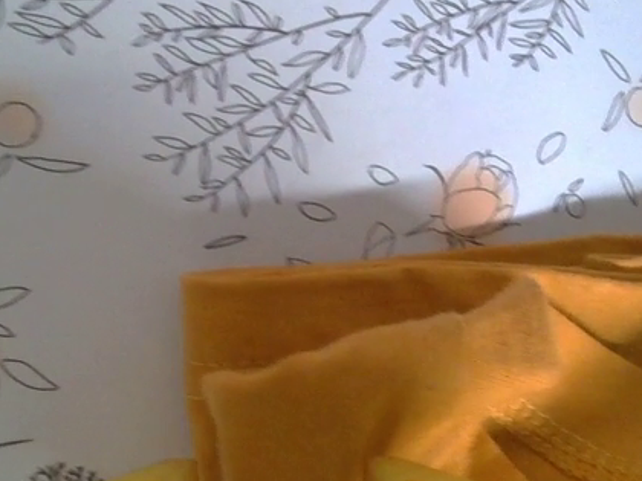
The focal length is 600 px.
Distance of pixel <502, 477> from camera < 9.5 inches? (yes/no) yes
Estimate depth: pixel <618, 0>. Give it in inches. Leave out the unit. 5.5
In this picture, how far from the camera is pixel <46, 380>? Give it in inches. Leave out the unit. 4.0
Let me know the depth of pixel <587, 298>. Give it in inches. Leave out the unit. 4.5
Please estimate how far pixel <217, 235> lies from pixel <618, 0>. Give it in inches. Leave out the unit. 4.1
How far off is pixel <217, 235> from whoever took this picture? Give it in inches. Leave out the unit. 4.4
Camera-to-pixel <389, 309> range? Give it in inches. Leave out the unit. 4.4
